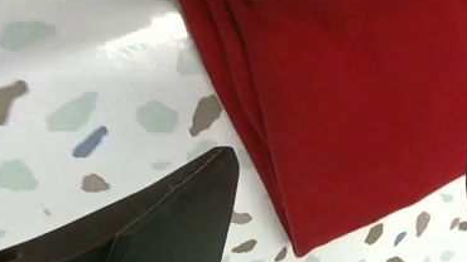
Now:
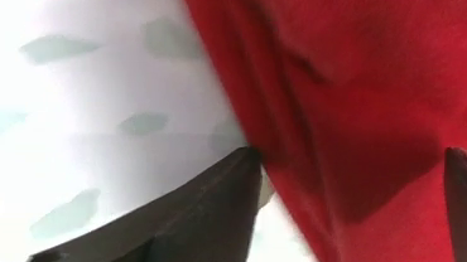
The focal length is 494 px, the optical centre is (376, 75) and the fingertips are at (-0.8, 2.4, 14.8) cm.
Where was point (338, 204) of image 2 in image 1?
[269, 114]
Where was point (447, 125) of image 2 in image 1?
[341, 46]
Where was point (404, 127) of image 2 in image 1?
[311, 49]
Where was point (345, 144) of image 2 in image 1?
[271, 59]
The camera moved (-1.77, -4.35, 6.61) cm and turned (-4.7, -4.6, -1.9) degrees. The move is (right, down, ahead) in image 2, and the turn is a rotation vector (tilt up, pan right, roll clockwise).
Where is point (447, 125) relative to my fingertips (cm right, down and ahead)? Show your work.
Same point in image 1: (341, 46)
Lens distortion: small
Corrected for the turn = (341, 46) rotated by (4.7, 4.6, 1.9) degrees = (382, 5)
Shift in y = 5 - 125 = -120 px
Pixels from centre = 5 - 75 = -70 px
Depth = (focal length * move down - pixels from centre * move ahead) / shift = (494 * (-4.35) - (-70) * 6.61) / (-120) = (-2148.9 - (-462.7)) / (-120) = -1686.2 / (-120) = 14.1 cm
Right of the camera = (x - centre x) * depth / focal length = (447 - 376) * 14.1 / 494 = 2.0 cm
Down from the camera = (y - centre y) * depth / focal length = (125 - 75) * 14.1 / 494 = 1.4 cm
Offset = (right, down, depth) - fingertips = (2.0, 1.4, 14.1) - (-0.8, 2.4, 14.8) = (2.8, -1.0, -0.7) cm
Would the fingertips close on that exact spot? maybe
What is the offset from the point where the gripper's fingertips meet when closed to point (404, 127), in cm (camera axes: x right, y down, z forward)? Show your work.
Same point in image 1: (311, 49)
Lens distortion: small
Corrected for the turn = (311, 49) rotated by (4.7, 4.6, 1.9) degrees = (352, 7)
Shift in y = 7 - 127 = -120 px
Pixels from centre = 7 - 75 = -68 px
Depth = (focal length * move down - pixels from centre * move ahead) / shift = (494 * (-4.35) - (-68) * 6.61) / (-120) = (-2148.9 - (-449.48)) / (-120) = -1699.42 / (-120) = 14.2 cm
Right of the camera = (x - centre x) * depth / focal length = (404 - 376) * 14.2 / 494 = 0.8 cm
Down from the camera = (y - centre y) * depth / focal length = (127 - 75) * 14.2 / 494 = 1.5 cm
Offset = (right, down, depth) - fingertips = (0.8, 1.5, 14.2) - (-0.8, 2.4, 14.8) = (1.6, -0.9, -0.6) cm
Would the fingertips close on that exact spot? maybe
